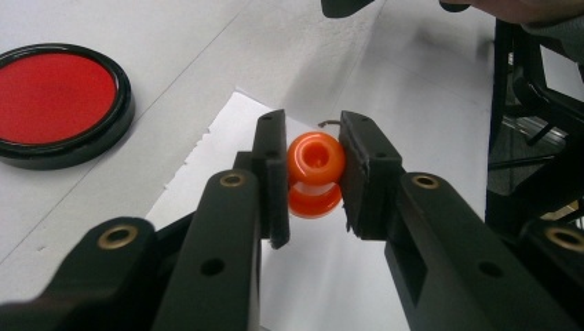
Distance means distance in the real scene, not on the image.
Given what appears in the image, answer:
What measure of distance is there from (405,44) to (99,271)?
256 millimetres

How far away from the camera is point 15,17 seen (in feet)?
0.565

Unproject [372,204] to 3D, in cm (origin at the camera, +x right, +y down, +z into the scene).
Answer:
(2.2, 1.1, 8.1)

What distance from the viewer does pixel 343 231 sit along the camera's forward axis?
14.9cm

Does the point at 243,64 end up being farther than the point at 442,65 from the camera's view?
No

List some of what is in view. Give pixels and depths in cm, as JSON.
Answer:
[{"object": "white paper sheet", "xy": [227, 138], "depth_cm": 16.1}, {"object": "orange stamp", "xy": [314, 171], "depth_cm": 9.7}]

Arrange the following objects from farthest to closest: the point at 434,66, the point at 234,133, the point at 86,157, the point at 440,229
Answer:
the point at 434,66 > the point at 234,133 > the point at 86,157 > the point at 440,229

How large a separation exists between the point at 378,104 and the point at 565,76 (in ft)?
2.907

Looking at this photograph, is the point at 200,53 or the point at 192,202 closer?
the point at 192,202

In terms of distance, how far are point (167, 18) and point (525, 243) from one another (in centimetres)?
22.1

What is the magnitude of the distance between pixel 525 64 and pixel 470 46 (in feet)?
2.376

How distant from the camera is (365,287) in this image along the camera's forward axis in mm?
138

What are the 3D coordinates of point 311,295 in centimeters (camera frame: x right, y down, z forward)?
(0.9, 5.8, 13.1)

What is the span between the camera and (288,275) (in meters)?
0.133

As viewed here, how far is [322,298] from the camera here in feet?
0.431

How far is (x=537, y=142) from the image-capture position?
138.6cm

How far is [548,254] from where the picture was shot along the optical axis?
0.182ft

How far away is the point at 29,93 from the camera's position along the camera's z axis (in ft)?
0.450
